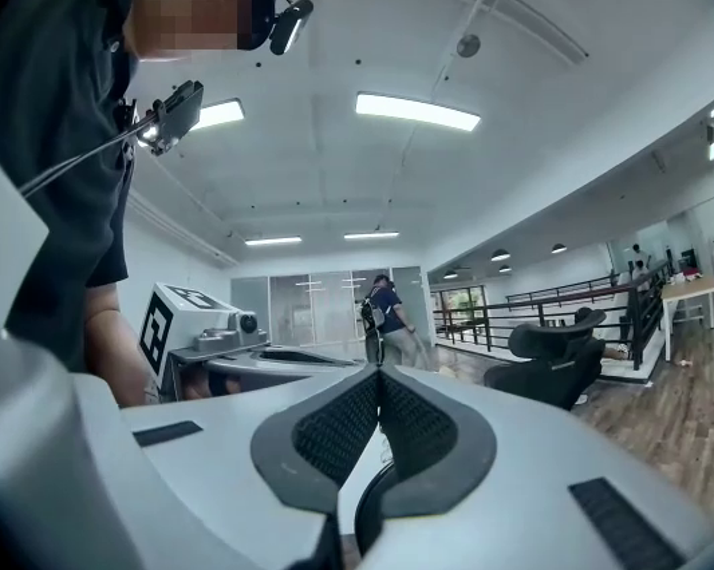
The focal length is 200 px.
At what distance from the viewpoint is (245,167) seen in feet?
9.515

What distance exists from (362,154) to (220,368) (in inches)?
136.80

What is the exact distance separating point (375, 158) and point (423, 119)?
1707 mm

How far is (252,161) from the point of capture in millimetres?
2772

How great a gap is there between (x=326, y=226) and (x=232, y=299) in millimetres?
3081

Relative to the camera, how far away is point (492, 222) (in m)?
2.818

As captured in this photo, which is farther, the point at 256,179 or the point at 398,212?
the point at 398,212

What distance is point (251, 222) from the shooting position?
15.290 feet

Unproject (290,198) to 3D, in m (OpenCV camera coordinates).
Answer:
(-1.439, -1.779, 3.942)

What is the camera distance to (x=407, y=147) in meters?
2.671

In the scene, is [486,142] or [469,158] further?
[469,158]

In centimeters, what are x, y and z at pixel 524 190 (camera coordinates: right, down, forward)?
(230.2, -127.6, 204.2)

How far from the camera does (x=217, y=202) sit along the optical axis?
3.736 m

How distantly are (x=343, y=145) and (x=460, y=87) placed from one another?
1.819 metres

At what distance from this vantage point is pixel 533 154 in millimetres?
1722

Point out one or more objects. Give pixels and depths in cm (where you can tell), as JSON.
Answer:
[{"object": "black office chair", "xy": [556, 363], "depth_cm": 43.9}, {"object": "person", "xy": [387, 311]}]

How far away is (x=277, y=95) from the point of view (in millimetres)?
1729
